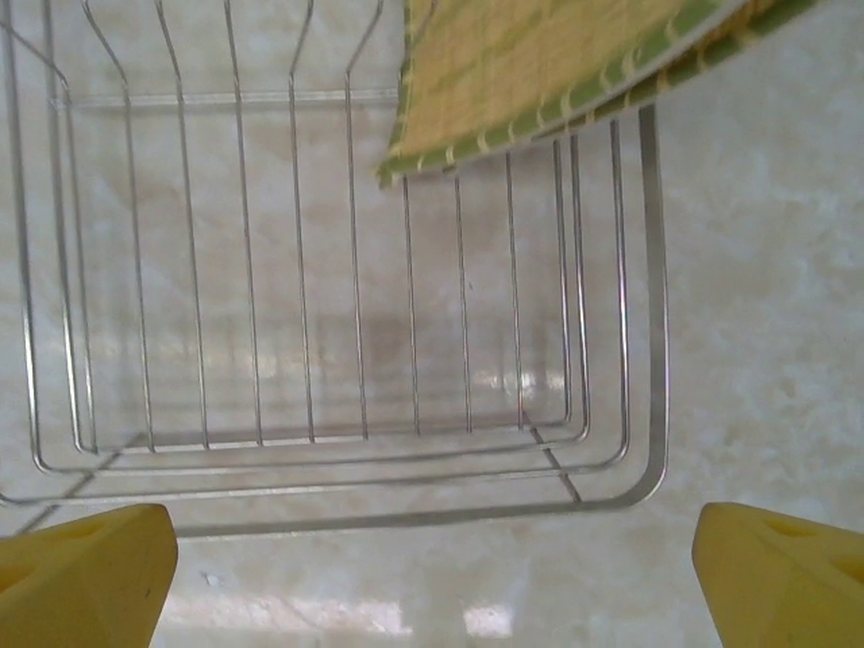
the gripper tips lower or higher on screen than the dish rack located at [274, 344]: lower
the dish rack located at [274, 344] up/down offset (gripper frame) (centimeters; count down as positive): 7.6
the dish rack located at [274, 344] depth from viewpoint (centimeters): 32.2
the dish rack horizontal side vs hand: left
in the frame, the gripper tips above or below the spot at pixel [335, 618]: above
